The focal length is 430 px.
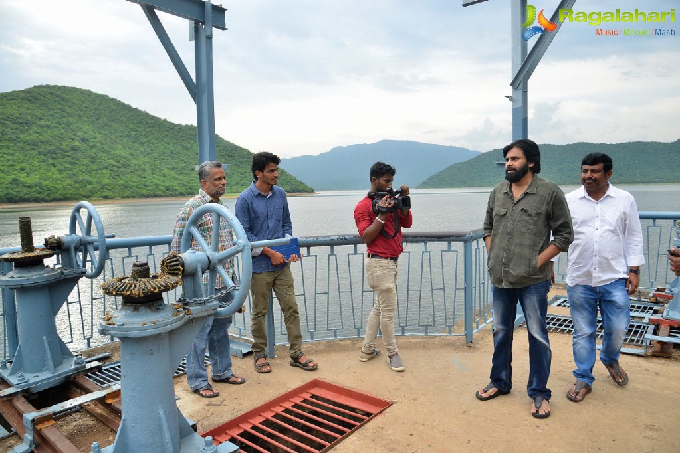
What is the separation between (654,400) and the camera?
119 inches

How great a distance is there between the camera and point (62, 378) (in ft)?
10.6

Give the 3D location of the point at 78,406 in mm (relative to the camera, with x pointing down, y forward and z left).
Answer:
(1184, 2830, 1720)

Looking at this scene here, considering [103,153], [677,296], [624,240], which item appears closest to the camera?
[624,240]

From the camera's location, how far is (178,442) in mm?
2062

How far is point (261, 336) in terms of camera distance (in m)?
3.68

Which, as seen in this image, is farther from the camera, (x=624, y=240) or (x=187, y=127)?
(x=187, y=127)

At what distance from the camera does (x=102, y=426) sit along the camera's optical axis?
288 cm

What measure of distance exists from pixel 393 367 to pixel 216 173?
2.11 meters

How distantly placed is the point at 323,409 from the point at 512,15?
4.12 m

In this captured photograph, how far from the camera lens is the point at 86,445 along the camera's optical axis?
8.79 feet

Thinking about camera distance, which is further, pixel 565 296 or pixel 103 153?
pixel 103 153

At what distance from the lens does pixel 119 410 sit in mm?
2670

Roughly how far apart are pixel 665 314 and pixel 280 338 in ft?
13.5

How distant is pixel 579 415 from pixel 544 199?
56.8 inches

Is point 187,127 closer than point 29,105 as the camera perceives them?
No

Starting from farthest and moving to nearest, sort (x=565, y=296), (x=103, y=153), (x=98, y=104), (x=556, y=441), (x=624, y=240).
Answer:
(x=98, y=104)
(x=103, y=153)
(x=565, y=296)
(x=624, y=240)
(x=556, y=441)

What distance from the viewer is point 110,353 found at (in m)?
3.97

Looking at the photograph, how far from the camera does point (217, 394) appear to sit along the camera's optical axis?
322 centimetres

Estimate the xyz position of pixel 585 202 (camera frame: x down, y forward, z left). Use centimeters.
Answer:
(-18, 318, -181)

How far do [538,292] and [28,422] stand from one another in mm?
3226

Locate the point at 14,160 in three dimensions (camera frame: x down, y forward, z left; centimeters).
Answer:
(-480, 3120, 2364)

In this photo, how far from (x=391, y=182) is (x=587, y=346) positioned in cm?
191
